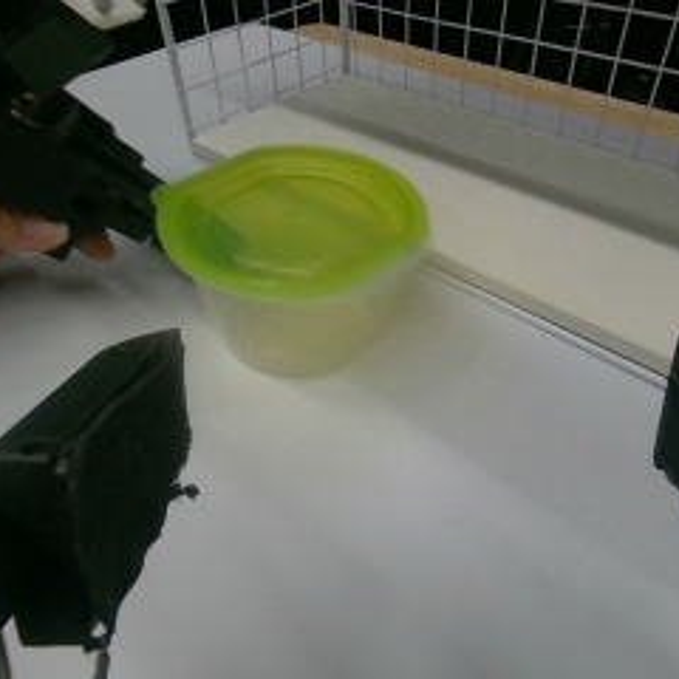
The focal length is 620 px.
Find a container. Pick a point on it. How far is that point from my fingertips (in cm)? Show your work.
Where the fingertips would meet: at (409, 374), depth ≈ 11.2 cm
Container: at (292, 230), depth ≈ 27.5 cm
Forward = object depth - fingertip depth = 27.5 - 11.2 = 16.3 cm
Right of the fingertips ≈ -3.9 cm
Down from the fingertips ≈ -5.5 cm
Straight-line distance = sqrt(forward^2 + right^2 + down^2) = sqrt(16.3^2 + (-3.9)^2 + (-5.5)^2) = 17.6 cm
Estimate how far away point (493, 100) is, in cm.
47.2
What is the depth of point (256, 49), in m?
0.583
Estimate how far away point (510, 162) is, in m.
0.372
